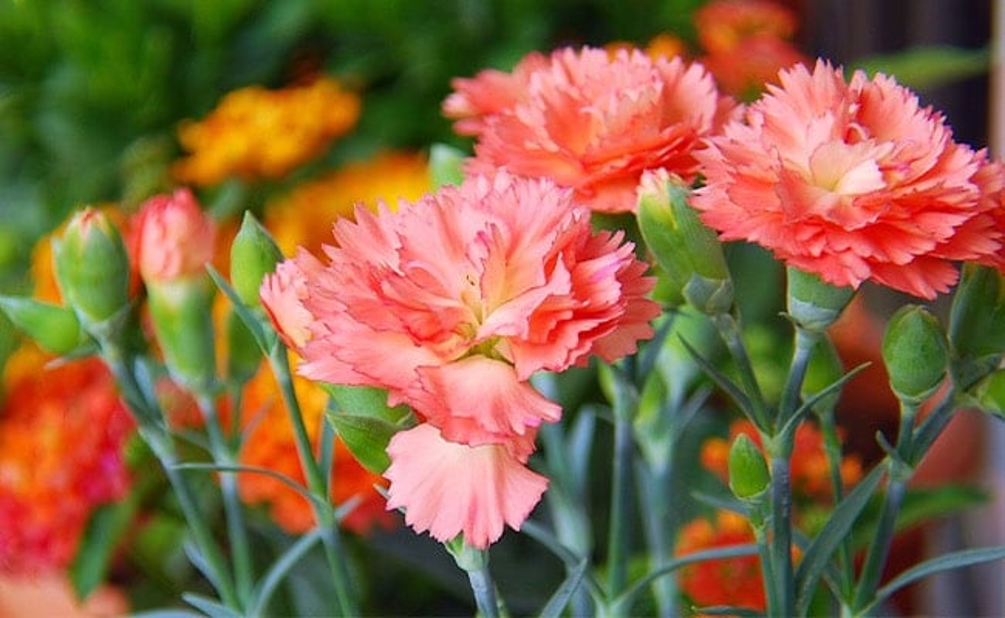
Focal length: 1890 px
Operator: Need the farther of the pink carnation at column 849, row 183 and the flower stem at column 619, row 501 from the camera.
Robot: The flower stem.
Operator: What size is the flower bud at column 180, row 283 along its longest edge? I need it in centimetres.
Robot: 3.9 cm.
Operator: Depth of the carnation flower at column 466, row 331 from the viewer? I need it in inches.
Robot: 11.7 in.
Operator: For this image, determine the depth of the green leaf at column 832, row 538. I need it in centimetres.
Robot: 32.9 cm.
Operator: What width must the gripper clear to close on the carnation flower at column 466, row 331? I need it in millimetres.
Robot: 51 mm.
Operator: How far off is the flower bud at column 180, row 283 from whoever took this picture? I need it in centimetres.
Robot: 38.0 cm.
